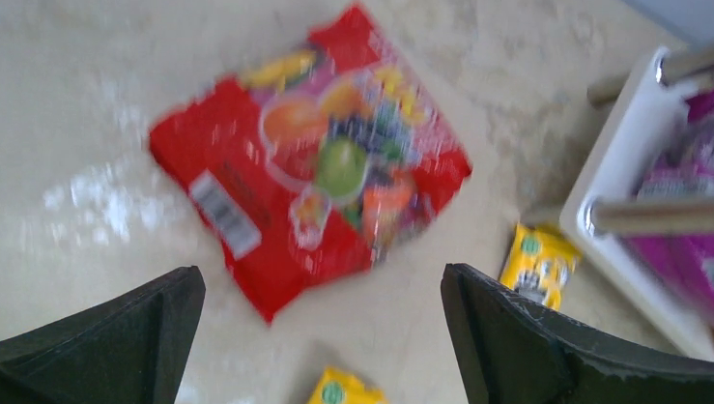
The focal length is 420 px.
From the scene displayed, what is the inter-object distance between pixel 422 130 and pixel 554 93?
22.9 cm

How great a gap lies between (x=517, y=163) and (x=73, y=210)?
33.8 cm

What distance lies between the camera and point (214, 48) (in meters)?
0.273

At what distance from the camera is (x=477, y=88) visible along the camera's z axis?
361mm

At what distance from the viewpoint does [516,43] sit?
385 millimetres

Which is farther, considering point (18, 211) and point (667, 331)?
point (667, 331)

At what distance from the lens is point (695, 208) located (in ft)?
0.817

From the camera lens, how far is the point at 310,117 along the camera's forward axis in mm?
225

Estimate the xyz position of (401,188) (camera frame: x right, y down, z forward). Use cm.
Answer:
(2.7, -0.8, 25.4)

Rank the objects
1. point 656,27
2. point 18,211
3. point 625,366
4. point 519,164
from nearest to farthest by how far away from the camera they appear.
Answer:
point 625,366 < point 18,211 < point 519,164 < point 656,27

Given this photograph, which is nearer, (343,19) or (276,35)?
(343,19)

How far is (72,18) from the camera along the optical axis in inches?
9.47

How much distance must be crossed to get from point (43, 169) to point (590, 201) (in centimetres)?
36.1

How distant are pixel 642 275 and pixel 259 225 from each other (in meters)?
0.297

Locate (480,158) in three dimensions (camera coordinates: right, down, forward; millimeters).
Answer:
(105, -37, 356)

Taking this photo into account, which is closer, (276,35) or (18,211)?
(18,211)

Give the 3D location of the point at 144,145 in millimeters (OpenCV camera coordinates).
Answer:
(-131, -35, 251)

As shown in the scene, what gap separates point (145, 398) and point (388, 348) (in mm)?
225

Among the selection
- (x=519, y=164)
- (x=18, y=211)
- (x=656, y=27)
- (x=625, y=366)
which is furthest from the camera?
(x=656, y=27)

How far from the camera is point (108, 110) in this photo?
0.801 ft

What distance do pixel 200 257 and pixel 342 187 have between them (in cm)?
10.3

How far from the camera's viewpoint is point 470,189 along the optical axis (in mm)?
349

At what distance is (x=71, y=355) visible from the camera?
0.075 metres
